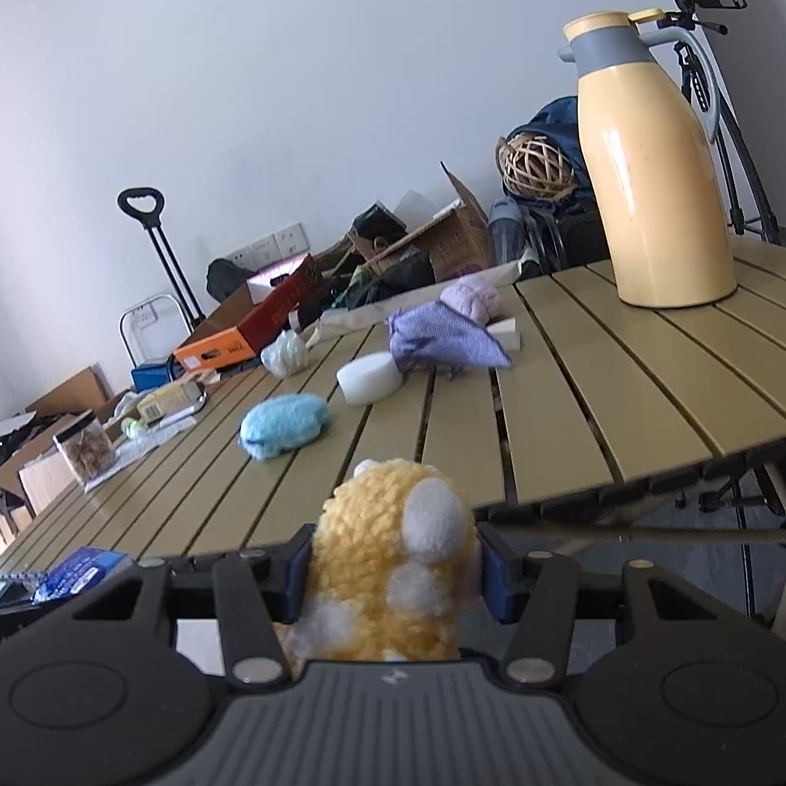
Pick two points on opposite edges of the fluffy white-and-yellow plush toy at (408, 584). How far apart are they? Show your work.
Actual size ≈ 4.1 cm
Edge pixels: (312, 550), (465, 604)
Size in the image = √((465 - 312)² + (604 - 550)²) = 162 px
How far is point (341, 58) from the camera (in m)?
0.993
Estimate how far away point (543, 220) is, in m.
0.678
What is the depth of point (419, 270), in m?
0.780
